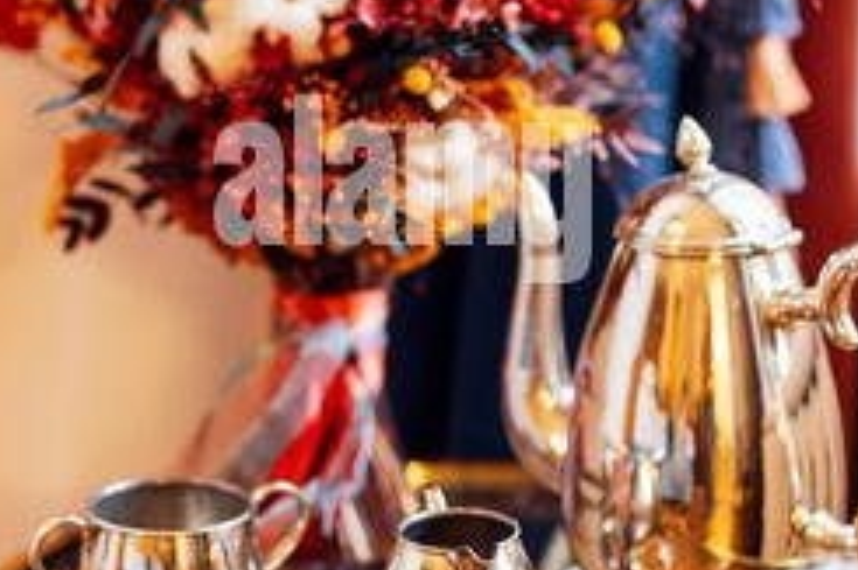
Tell me how wide the teapot lid at (x=705, y=208) is. In centimeters, please. Format: JSON
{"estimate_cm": 6}
Determine whether the teapot spout at (x=537, y=344) is narrower than 3.5 cm. Format: JSON
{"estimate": true}
